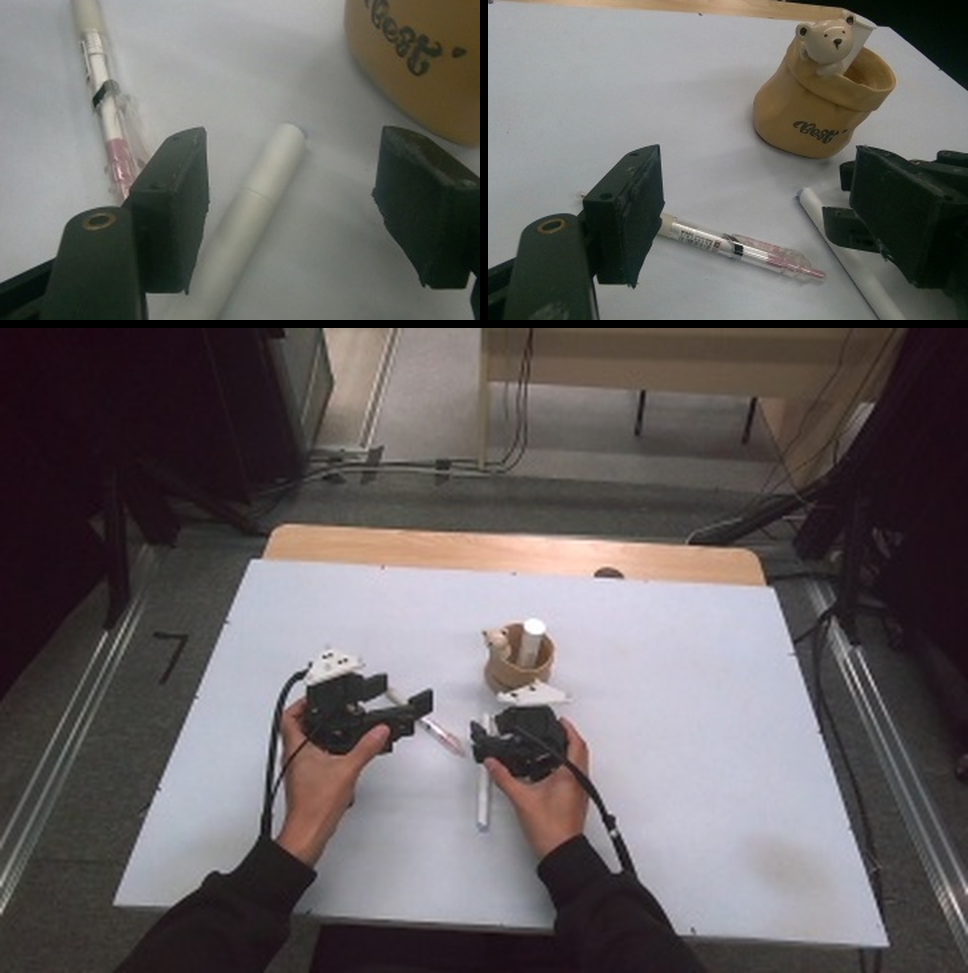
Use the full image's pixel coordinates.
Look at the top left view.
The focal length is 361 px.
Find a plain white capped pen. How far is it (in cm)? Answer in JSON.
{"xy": [249, 232], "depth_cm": 10.8}
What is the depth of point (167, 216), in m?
0.07
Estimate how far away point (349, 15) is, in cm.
12.9
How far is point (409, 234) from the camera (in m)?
0.08
